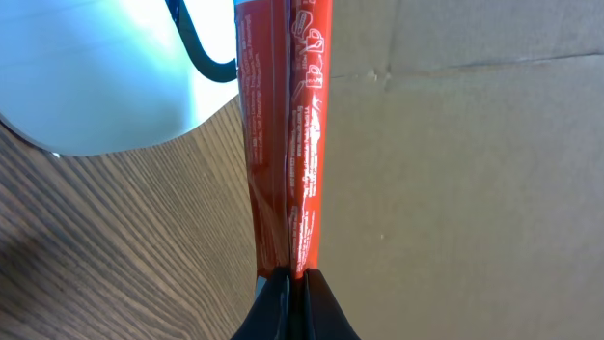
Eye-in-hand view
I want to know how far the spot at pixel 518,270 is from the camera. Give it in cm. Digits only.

33.5

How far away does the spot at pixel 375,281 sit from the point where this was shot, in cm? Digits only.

40.3

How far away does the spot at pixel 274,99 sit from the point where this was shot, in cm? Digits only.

8.1

